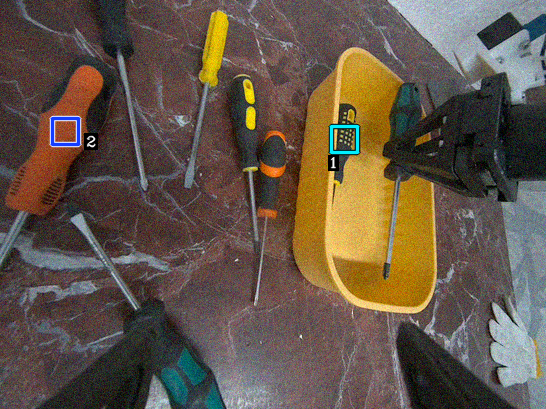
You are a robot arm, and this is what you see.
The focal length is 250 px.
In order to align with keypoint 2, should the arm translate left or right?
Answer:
Left.
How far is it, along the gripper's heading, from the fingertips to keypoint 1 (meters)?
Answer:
Approx. 0.216 m.
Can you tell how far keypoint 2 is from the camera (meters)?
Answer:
Approx. 0.149 m.
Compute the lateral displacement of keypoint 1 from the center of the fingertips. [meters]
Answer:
Right: 0.081 m.
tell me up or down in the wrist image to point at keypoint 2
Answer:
Up.
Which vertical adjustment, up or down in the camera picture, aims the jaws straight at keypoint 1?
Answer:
Up.
